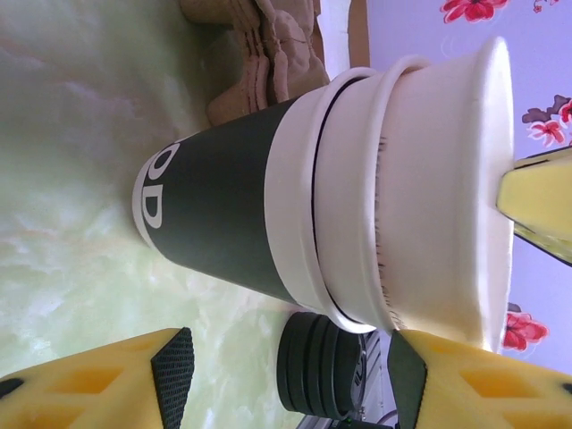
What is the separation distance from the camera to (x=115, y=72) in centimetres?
16.6

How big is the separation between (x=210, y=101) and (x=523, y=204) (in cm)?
18.9

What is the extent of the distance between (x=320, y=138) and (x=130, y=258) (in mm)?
121

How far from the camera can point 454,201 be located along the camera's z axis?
0.075 metres

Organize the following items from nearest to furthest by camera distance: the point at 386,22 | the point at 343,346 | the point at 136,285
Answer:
the point at 136,285 < the point at 343,346 < the point at 386,22

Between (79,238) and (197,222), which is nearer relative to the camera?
(197,222)

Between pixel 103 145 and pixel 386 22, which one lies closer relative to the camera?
pixel 103 145

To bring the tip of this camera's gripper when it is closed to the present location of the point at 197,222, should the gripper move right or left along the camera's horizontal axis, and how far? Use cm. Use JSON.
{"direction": "left", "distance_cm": 3.1}

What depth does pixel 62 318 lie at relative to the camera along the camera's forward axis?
0.137m

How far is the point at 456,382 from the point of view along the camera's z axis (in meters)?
0.063

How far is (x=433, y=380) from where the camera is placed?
67mm

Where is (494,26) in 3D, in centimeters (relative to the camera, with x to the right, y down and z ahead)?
(38.5, -34.6, 64.1)

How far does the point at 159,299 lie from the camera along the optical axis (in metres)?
0.184

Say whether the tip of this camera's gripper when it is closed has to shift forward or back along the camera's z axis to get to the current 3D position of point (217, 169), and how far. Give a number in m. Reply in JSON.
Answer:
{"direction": "forward", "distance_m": 0.018}

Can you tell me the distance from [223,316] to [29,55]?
6.88 inches

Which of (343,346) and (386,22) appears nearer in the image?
(343,346)

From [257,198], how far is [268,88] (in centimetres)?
11.7

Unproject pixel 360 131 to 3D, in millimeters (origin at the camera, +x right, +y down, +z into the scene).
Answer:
(18, -20, 85)

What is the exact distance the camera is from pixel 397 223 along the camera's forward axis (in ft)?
0.268

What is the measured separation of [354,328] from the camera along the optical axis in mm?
104

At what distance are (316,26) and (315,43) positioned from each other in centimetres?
1.4

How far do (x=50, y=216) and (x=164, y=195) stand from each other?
0.046 metres

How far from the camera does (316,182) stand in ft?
0.294

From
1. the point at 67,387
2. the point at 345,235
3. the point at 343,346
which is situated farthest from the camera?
the point at 343,346

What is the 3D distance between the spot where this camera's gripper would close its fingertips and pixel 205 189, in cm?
5.1

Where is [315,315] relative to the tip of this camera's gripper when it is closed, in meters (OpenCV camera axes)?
(0.026, 0.065, 0.232)

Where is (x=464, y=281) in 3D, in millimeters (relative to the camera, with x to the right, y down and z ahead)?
(39, 15, 76)
